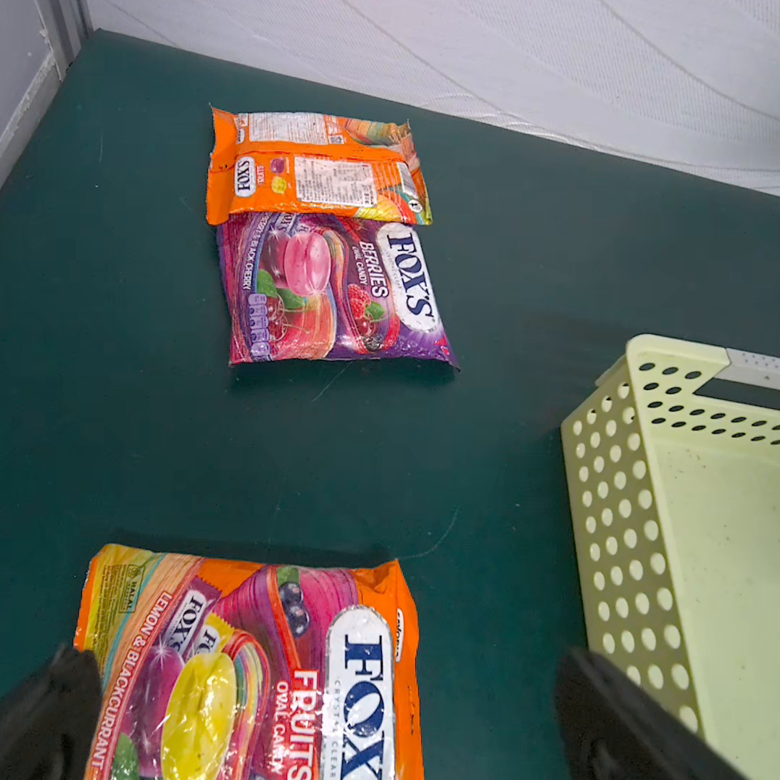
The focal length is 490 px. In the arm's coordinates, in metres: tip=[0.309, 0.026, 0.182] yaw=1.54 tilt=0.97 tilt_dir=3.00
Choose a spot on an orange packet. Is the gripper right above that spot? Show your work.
Orange packet: pixel (256, 705)
Going straight down, the gripper lands at: (276, 682)
Gap right in the picture ~ -0.009 m
Gap up in the picture ~ -0.008 m
Picture right, in the arm's axes = (cos(yaw), sin(yaw)) = (cos(1.54), sin(1.54)) = (0.031, 1.000)
Picture up, in the arm's axes = (-sin(yaw), cos(yaw)) = (-1.000, 0.031)
Move = gap right * picture right + gap up * picture up = -0.009 * (0.031, 1.000) + (-0.008) * (-1.000, 0.031) = (0.008, -0.009) m
Goal = tip + move = (0.309, 0.026) + (0.008, -0.009) = (0.317, 0.017) m
Distance to move = sqrt(0.008**2 + (-0.009)**2) = 0.012 m
Lined up (within 0.02 m)? 0.012 < 0.02, so yes
